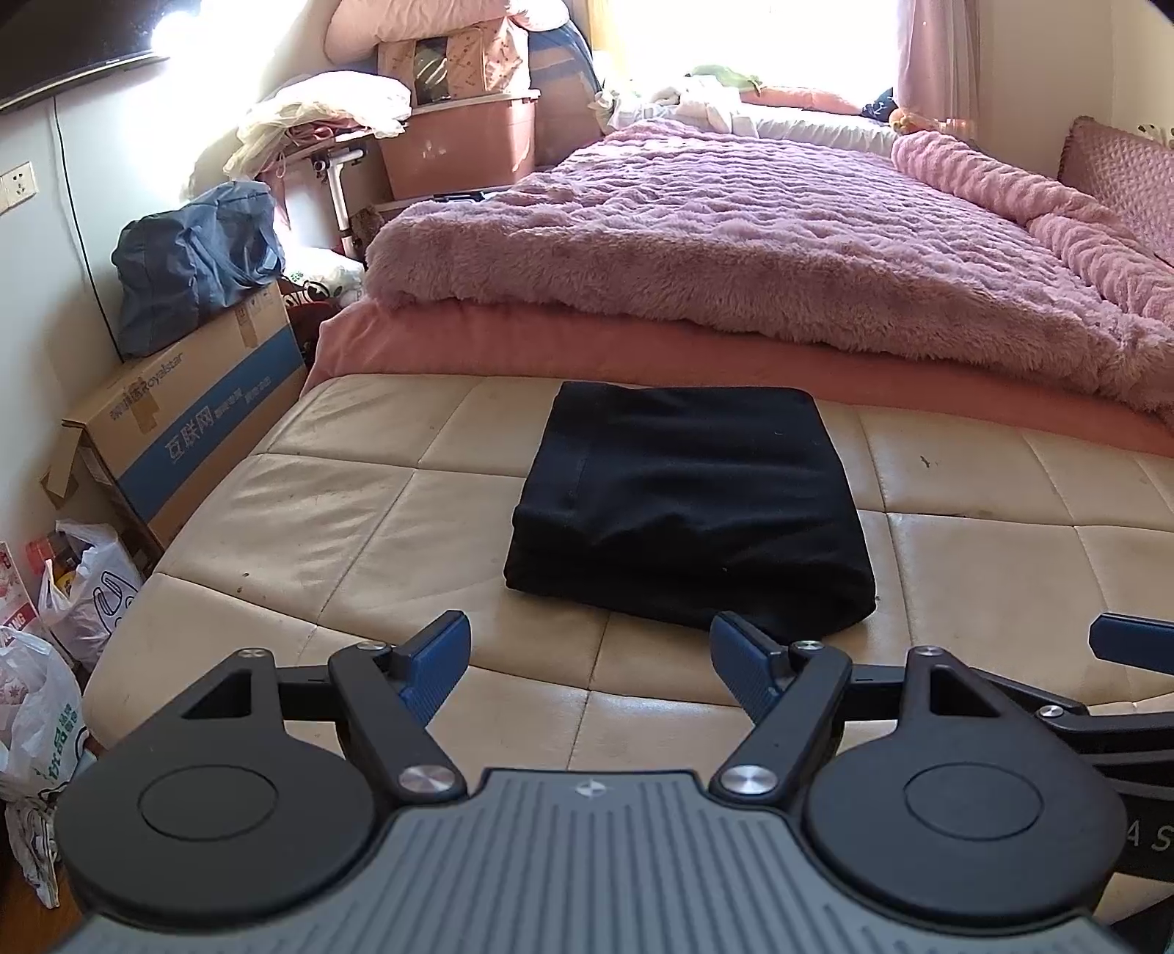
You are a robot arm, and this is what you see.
### Judging by the image, how wide do you think the black pants is? In mm, please. Roughly is fine.
233

### Which has the larger depth value, the pink fuzzy blanket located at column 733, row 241 or the black pants?
pink fuzzy blanket

### Now find how far the black pants located at column 689, row 506 is from the pink fuzzy blanket. In mm, please. Roughly is fine.
351

### From the camera, how far is the cream quilted mattress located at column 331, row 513? In mm, please. Roughly is fine.
425

